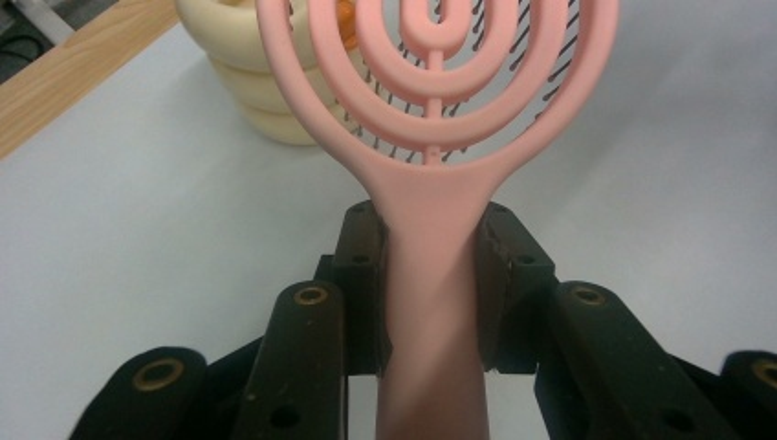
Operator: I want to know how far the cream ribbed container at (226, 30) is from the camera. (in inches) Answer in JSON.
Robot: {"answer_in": 7.1}
